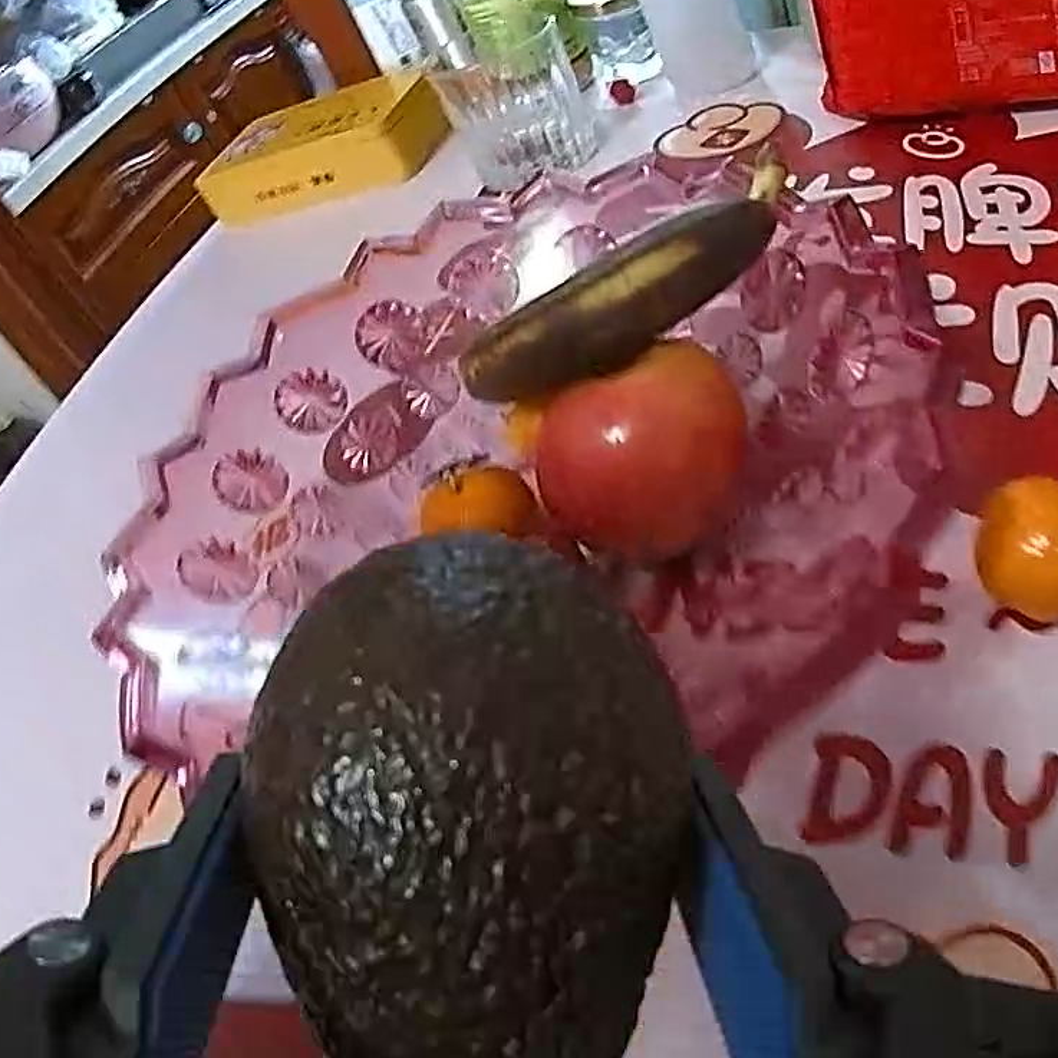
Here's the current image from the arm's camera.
### Before the grasp: does the small red fruit @ 640,451 fit within a 14 centimeters grip aperture? (yes/no)
yes

### Depth of the small red fruit @ 640,451 from the viewer?
23.7 centimeters

### For this image, determine the depth of the avocado.
8.4 centimeters

